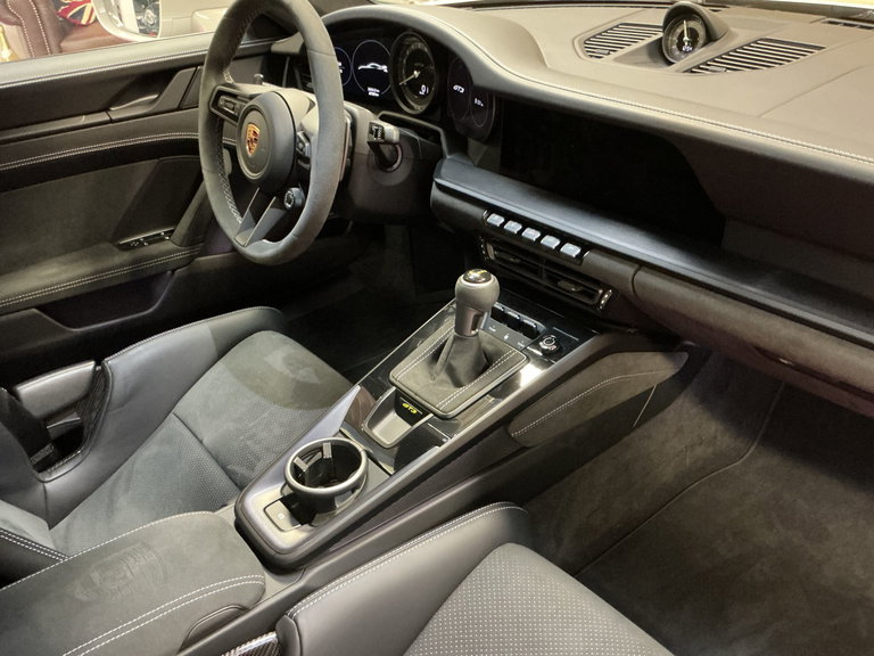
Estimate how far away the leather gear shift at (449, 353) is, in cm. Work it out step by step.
Opposite edges: (496, 278), (411, 399)
True span ≈ 16.7 cm
Span in the image = sqrt((496 - 411)^2 + (399 - 278)^2) = 148 px
Focal length ≈ 710 px
Depth = focal length * true span / span in the image = 710 * 16.7 / 148 = 80.1 cm
